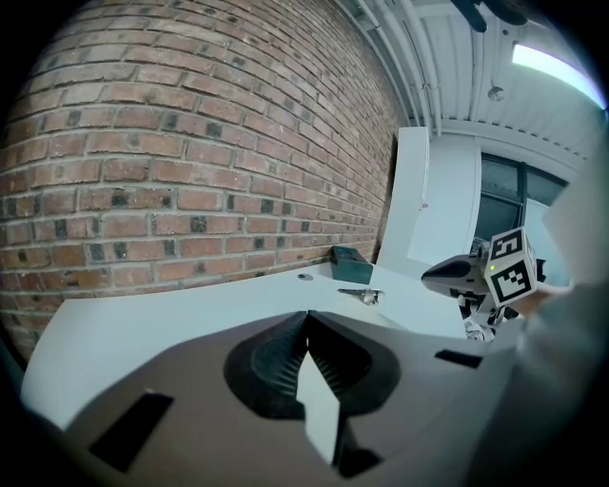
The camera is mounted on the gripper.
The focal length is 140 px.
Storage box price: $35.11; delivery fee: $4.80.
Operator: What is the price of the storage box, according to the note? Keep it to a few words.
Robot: $35.11
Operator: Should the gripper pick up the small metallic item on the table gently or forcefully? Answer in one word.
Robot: Gently
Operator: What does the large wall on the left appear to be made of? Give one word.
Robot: Brick
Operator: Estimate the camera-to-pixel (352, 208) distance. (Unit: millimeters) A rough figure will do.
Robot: Roughly 816 mm.
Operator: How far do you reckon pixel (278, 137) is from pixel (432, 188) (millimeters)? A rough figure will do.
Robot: Roughly 1770 mm.
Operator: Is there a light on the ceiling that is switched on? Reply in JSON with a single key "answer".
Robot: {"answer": "yes"}
